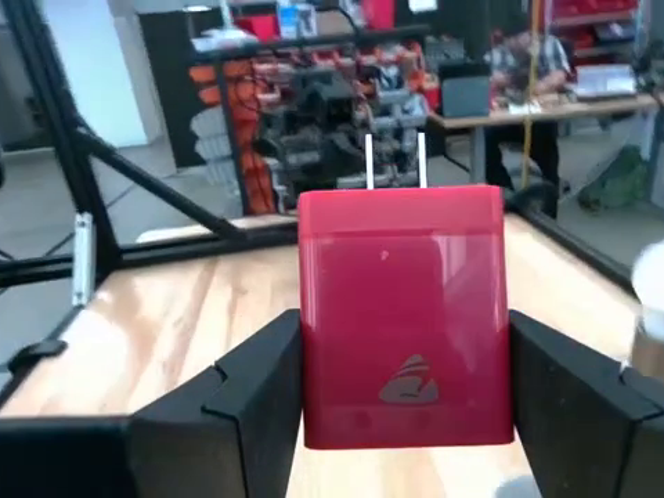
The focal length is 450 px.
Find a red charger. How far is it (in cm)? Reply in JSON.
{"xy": [404, 317], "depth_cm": 9.2}
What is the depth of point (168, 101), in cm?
430.4
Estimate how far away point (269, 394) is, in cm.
7.4
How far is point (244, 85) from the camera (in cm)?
259.9
